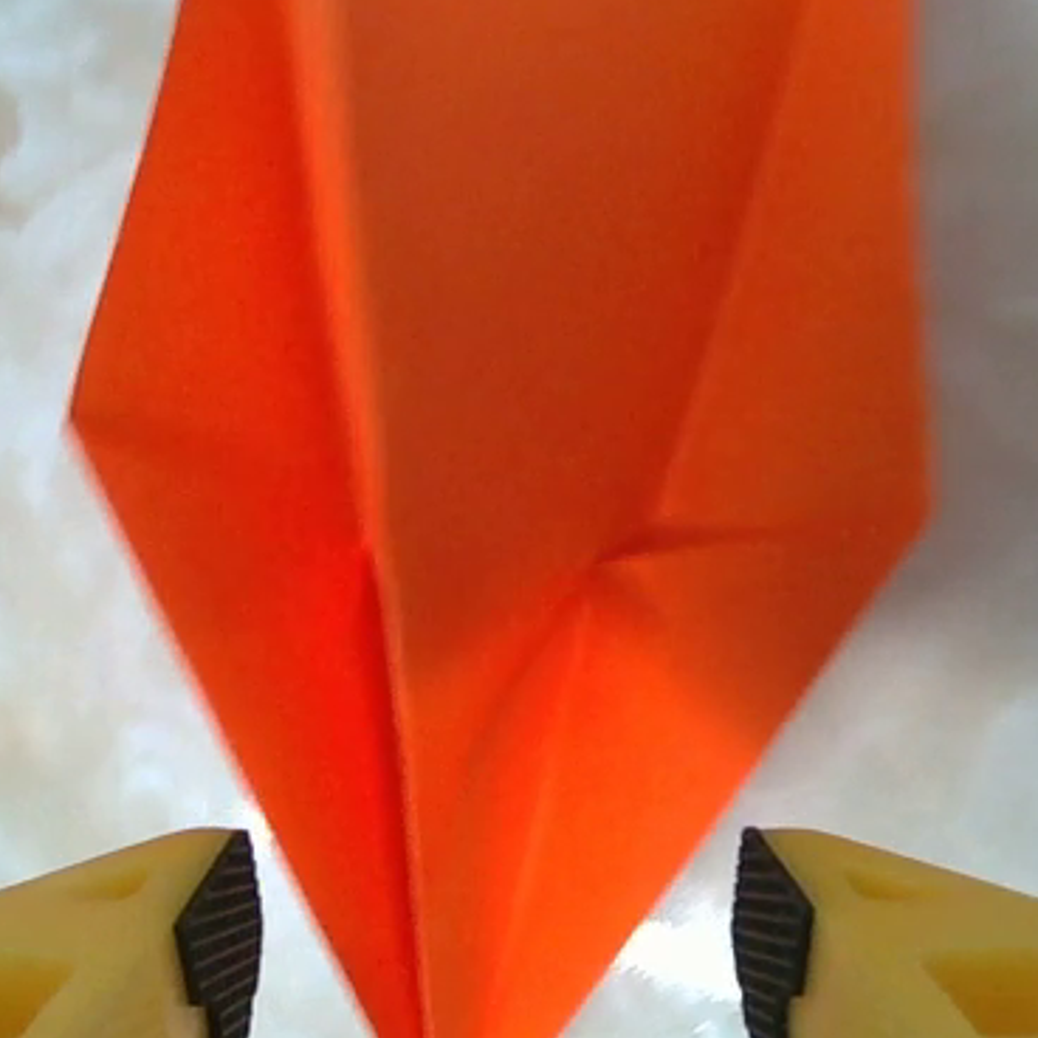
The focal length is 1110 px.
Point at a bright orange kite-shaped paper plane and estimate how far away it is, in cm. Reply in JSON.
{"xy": [500, 401], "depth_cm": 14.4}
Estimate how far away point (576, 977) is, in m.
0.16
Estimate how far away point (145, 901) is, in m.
0.08
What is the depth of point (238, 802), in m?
0.19
